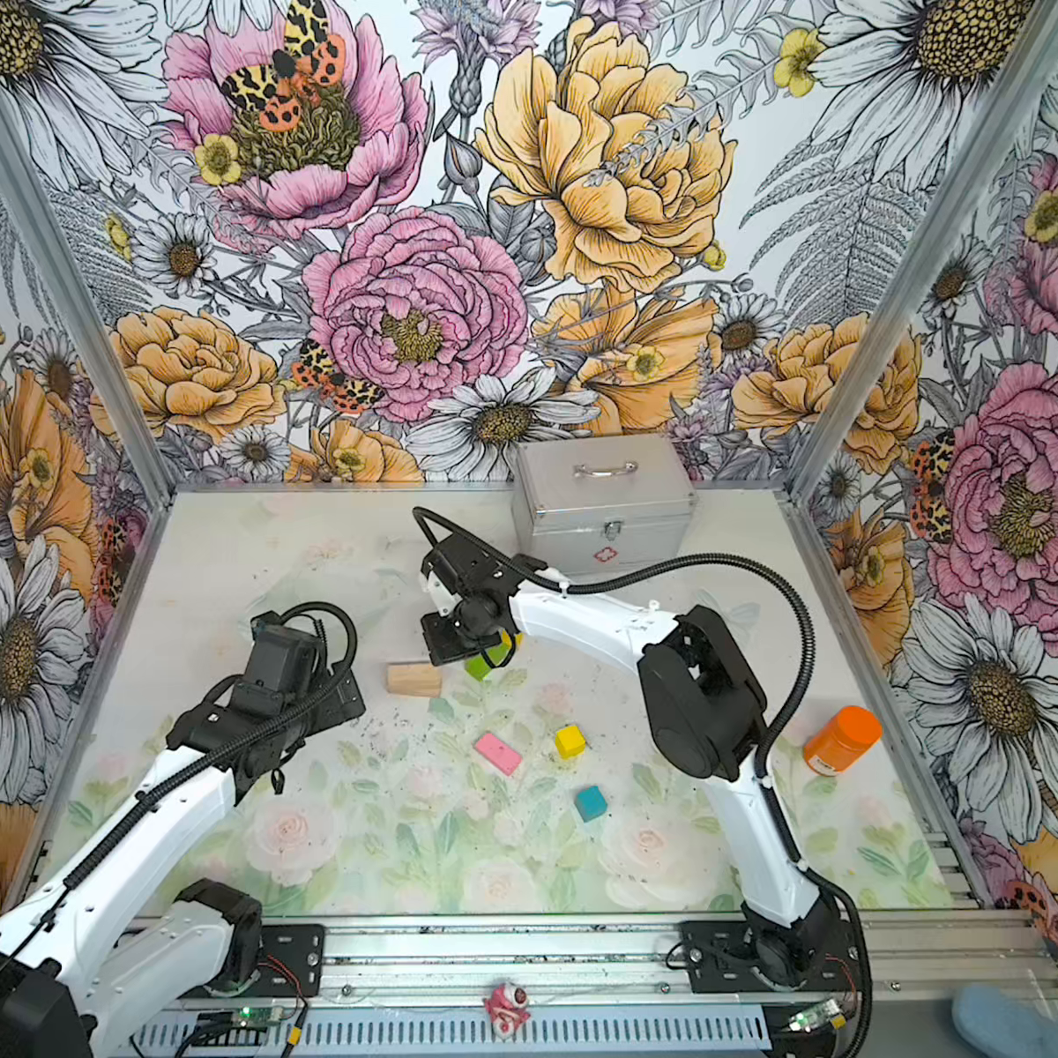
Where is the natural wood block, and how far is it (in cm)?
(399, 678), 94.9 cm
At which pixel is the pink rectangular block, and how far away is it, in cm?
(506, 759), 90.5 cm
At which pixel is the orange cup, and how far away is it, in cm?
(841, 741), 83.1 cm
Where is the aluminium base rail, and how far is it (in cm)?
(1025, 948), 78.0 cm
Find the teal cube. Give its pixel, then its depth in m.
(589, 801), 0.876 m
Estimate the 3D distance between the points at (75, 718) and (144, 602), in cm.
19.7
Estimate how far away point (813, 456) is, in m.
1.206
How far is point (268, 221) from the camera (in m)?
0.905
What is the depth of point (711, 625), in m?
0.590
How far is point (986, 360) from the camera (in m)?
0.849
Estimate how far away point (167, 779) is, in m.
0.530
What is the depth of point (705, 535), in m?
1.131
